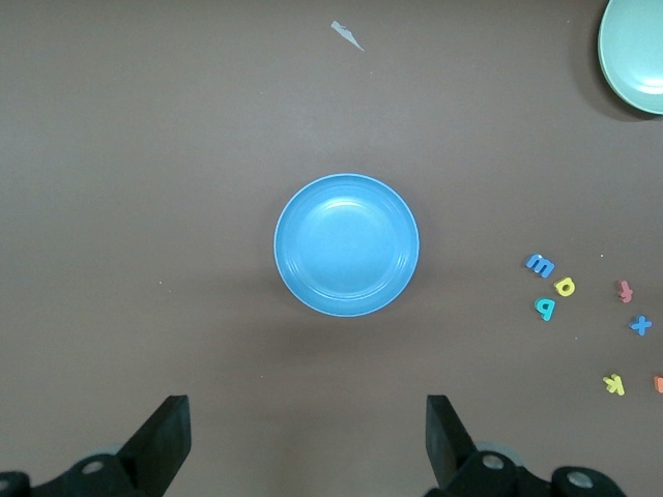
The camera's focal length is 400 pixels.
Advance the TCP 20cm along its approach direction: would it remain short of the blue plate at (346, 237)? yep
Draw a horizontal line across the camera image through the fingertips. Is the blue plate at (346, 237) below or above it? above
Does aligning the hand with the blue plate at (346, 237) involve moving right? yep
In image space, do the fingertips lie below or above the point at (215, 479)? above
